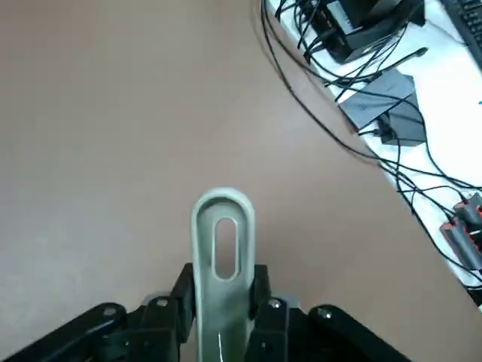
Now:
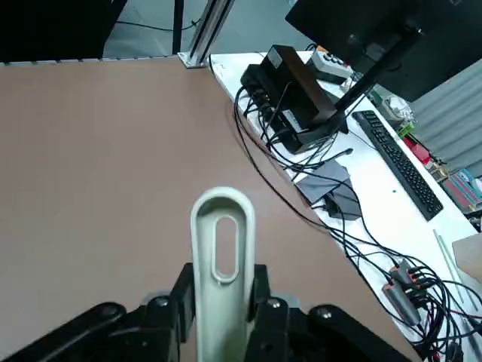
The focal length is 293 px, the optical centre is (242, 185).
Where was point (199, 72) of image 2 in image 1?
out of view
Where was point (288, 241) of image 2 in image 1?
[325, 178]
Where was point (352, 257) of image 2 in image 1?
[406, 192]
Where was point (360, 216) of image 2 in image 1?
[423, 142]
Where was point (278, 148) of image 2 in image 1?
[319, 58]
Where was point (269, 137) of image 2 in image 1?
[308, 44]
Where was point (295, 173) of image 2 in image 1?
[341, 90]
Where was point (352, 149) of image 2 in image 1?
[426, 49]
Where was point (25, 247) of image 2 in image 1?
[31, 202]
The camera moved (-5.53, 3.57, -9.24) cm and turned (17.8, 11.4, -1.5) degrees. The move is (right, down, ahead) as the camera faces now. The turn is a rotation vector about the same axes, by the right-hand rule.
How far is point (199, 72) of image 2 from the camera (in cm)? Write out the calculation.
Same point in image 1: out of view, so can't triangulate
Estimated depth ≈ 74.1 cm
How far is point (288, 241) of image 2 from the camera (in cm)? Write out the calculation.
Same point in image 1: (325, 178)
Lens distortion: small
Corrected for the turn = (325, 178) rotated by (-17.8, -11.4, 1.5) degrees = (265, 272)
Shift in y = 272 − 241 = 31 px
Pixels from centre = 272 − 185 = 87 px
Depth = (focal length × move down − pixels from centre × move ahead) ÷ shift = (293 × 3.57 − 87 × (-9.24)) ÷ 31 = (1046.01 − (-803.88)) ÷ 31 = 1849.89 ÷ 31 = 59.7 cm
